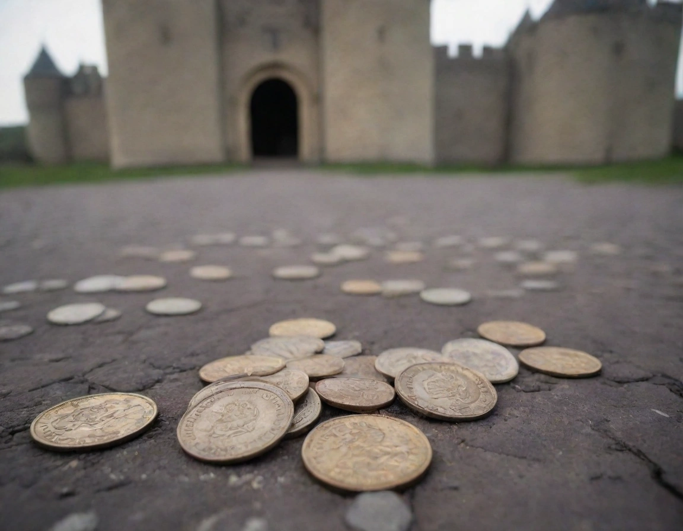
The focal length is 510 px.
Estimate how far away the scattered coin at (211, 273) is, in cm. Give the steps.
Edges: (189, 272), (232, 272)
Physical span: about 2.2 cm
Span in pixels = 232 - 189 = 43 px
Distance = focal length * physical span / span in pixels = 510 * 2.2 / 43 = 26.1 cm
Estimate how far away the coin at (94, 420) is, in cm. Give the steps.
Edges: (30, 432), (158, 409)
Physical span: about 3.1 cm
Span in pixels = sqrt((158 - 30)^2 + (432 - 409)^2) = 130 px
Distance = focal length * physical span / span in pixels = 510 * 3.1 / 130 = 12.2 cm
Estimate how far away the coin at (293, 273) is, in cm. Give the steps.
Edges: (272, 273), (320, 271)
Physical span: about 2.4 cm
Span in pixels = sqrt((320 - 272)^2 + (273 - 271)^2) = 48 px
Distance = focal length * physical span / span in pixels = 510 * 2.4 / 48 = 25.5 cm
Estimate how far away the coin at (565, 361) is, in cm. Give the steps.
Edges: (518, 357), (602, 367)
Physical span: about 2.5 cm
Span in pixels = sqrt((602 - 518)^2 + (367 - 357)^2) = 85 px
Distance = focal length * physical span / span in pixels = 510 * 2.5 / 85 = 15.0 cm
